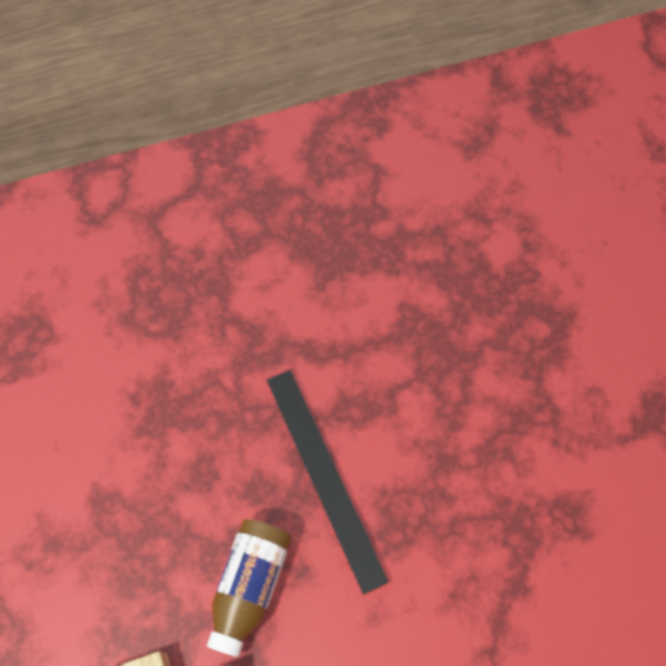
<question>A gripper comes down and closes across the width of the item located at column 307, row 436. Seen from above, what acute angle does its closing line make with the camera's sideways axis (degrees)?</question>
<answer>24 degrees</answer>
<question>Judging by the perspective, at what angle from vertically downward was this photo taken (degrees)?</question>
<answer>22 degrees</answer>
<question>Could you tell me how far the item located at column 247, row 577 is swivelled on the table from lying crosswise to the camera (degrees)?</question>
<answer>71 degrees</answer>
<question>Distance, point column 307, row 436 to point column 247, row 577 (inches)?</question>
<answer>6.3 inches</answer>
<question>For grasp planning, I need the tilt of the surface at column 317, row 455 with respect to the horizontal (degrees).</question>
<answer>0 degrees</answer>
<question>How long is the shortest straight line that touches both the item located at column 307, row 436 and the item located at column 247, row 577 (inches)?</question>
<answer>1.7 inches</answer>
